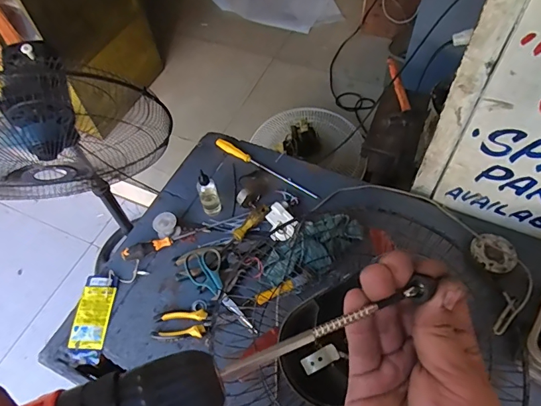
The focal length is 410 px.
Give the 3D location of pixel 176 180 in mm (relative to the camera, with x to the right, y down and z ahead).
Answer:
(-230, -54, 1012)

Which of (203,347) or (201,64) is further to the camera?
(201,64)

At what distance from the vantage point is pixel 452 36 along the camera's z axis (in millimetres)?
823

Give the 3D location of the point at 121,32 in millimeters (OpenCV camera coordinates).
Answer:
(-598, -683, 1666)

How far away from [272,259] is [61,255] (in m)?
1.164

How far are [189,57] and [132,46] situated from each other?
0.374 meters

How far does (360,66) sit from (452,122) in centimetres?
110.9

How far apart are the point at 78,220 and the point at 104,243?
0.192 metres

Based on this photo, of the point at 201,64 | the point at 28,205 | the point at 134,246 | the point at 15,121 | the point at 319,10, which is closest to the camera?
the point at 15,121

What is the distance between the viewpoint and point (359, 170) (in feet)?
4.919

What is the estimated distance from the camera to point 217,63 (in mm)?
2022

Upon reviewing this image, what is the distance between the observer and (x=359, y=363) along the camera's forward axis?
0.256m

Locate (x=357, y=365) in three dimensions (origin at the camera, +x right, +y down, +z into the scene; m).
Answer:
(0.053, 0.100, 0.256)

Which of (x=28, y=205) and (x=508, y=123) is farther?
(x=28, y=205)

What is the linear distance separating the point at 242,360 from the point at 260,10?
203.0cm

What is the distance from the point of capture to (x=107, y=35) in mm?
1606

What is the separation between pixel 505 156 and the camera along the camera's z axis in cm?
76.9

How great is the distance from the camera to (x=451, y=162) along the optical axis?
2.806 feet

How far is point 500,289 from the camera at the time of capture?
0.729 meters

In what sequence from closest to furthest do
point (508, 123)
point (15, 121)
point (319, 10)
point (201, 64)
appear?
1. point (508, 123)
2. point (15, 121)
3. point (201, 64)
4. point (319, 10)

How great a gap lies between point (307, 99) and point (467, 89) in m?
1.203

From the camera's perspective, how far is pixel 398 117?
1.119 m
